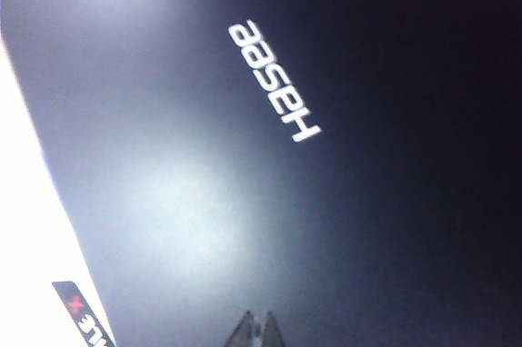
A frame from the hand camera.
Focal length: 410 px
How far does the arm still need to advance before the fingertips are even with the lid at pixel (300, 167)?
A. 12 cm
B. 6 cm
A
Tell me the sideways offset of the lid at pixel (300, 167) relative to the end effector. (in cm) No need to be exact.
1 cm right
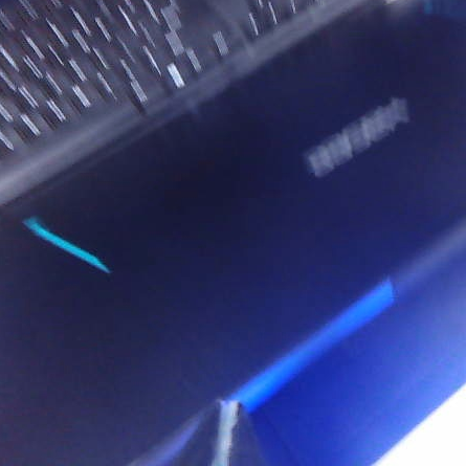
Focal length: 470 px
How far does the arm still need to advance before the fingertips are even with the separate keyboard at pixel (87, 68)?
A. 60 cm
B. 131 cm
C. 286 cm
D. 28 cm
D
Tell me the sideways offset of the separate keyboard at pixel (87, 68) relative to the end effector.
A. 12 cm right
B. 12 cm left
B
